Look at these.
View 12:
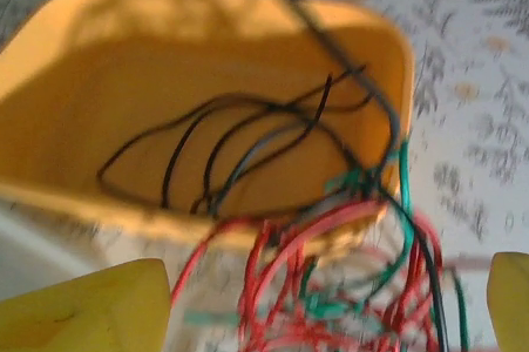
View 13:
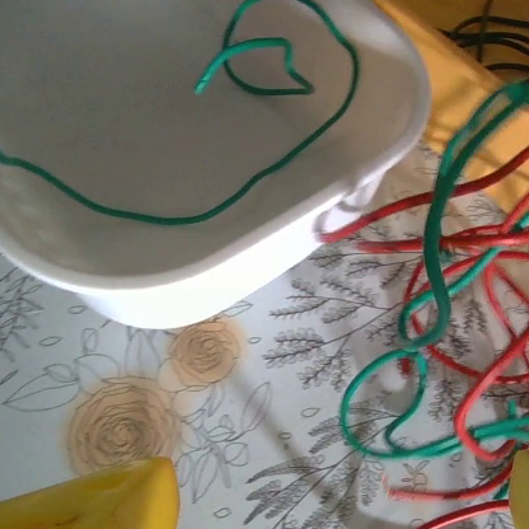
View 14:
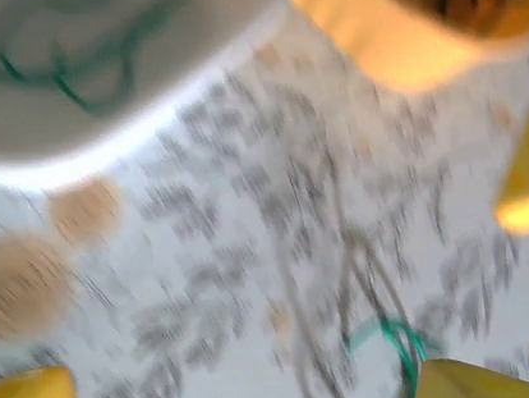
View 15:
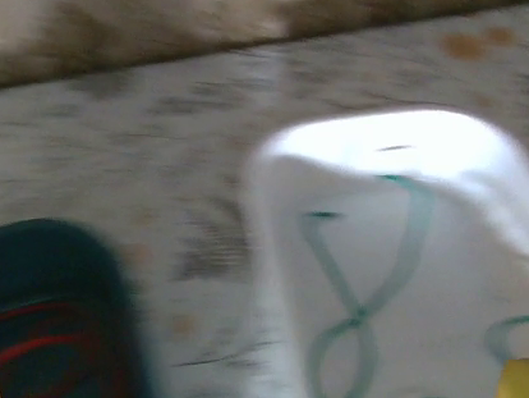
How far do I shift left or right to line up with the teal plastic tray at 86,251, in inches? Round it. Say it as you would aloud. Left three inches
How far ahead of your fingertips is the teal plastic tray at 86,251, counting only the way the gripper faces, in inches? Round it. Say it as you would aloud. Six inches
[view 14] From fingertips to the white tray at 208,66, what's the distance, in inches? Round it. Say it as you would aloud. Five inches
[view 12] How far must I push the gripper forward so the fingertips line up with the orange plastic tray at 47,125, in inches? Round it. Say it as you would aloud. Eight inches
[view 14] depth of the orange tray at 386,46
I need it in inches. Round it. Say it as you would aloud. Nine inches
